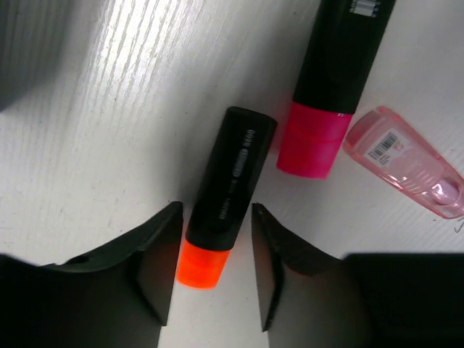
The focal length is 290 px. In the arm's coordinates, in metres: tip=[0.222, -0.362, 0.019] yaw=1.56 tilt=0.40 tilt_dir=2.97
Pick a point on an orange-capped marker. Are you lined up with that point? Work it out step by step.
Orange-capped marker: pixel (243, 139)
Where the gripper would land: (216, 208)
Offset right in the image ≈ 0.013 m
Offset up in the image ≈ 0.041 m
Image right, in the arm's axes = (cos(yaw), sin(yaw)) = (cos(1.56), sin(1.56)) = (0.011, 1.000)
Image up, in the arm's axes = (-sin(yaw), cos(yaw)) = (-1.000, 0.011)
Move = offset right * image right + offset up * image up = 0.013 * (0.011, 1.000) + 0.041 * (-1.000, 0.011) = (-0.041, 0.013) m
New position = tip + move = (0.222, -0.362) + (-0.041, 0.013) = (0.181, -0.349) m
Distance to move = sqrt((-0.041)^2 + 0.013^2) = 0.043 m
Lined up (within 0.02 m)? 0.043 >= 0.02, so no
